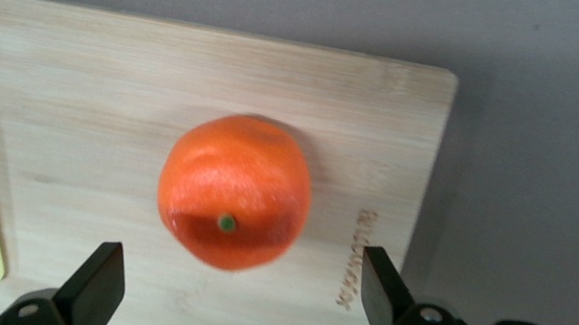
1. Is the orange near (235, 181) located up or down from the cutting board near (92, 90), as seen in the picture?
down
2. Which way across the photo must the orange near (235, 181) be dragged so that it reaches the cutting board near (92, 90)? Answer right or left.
left
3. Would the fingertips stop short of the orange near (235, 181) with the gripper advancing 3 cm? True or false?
False.
